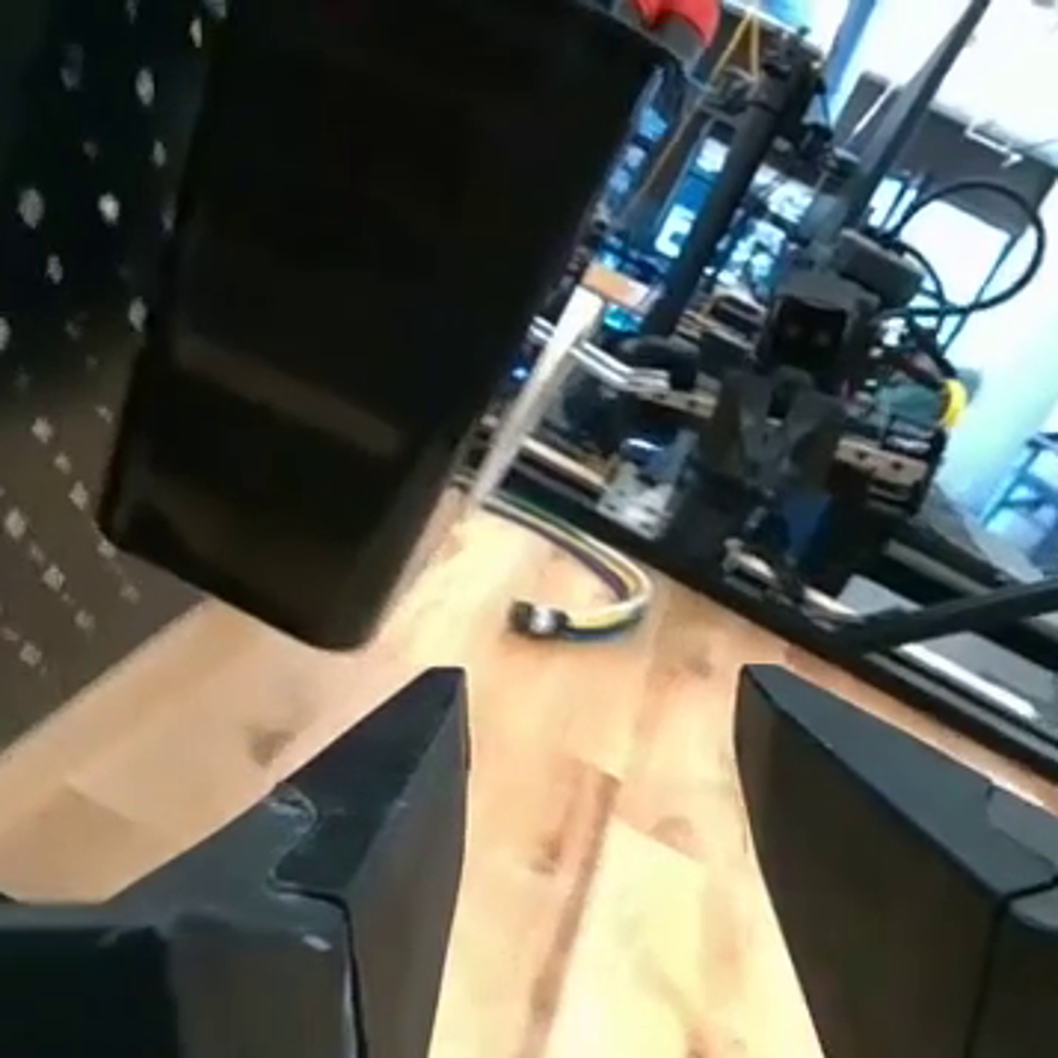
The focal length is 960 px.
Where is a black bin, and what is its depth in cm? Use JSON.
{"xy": [413, 120], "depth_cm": 16.9}
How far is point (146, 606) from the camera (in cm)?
34.4
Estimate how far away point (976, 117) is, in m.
4.664
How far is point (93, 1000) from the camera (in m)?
0.036
